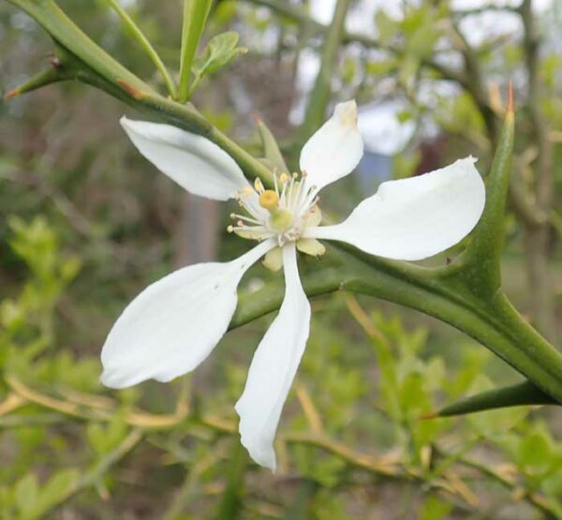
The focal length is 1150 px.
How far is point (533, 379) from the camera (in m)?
0.116
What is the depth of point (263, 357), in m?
0.126
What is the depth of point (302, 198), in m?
0.148
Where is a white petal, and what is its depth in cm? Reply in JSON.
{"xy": [273, 367], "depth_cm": 12.5}
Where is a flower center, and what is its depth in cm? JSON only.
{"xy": [277, 210], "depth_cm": 13.9}
